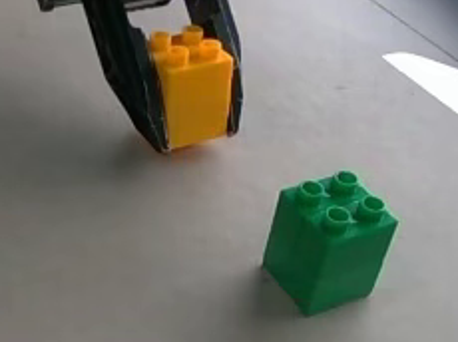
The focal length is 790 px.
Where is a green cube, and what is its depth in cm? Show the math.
Position in the image: (333, 231)
Opposite edges: (279, 281), (378, 198)
Apparent size = sqrt((378 - 279)**2 + (281 - 198)**2) = 129 px
Actual size ~ 4.6 cm
Depth = focal length * actual size / apparent size = 790 * 4.6 / 129 = 28.2 cm
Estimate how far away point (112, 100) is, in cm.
36.2
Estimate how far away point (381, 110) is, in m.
0.38
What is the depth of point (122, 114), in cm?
35.5
